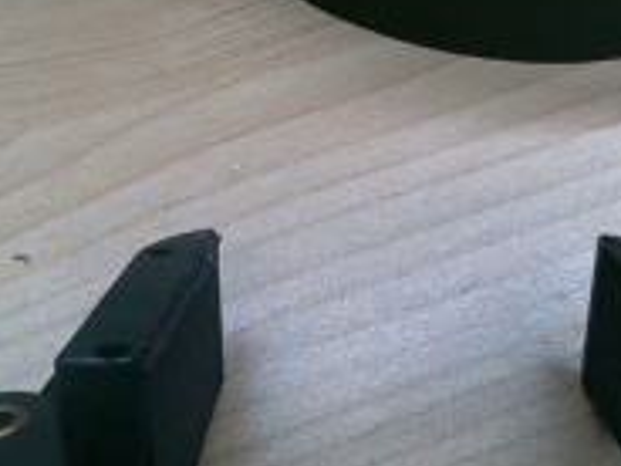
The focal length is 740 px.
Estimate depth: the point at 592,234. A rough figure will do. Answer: about 12 cm
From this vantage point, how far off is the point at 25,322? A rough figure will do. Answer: about 11 cm
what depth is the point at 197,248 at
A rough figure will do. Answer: about 9 cm
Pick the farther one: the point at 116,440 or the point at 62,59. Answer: the point at 62,59
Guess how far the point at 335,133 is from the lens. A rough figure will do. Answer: about 13 cm
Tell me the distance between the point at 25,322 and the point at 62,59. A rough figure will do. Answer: about 6 cm
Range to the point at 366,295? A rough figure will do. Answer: about 12 cm
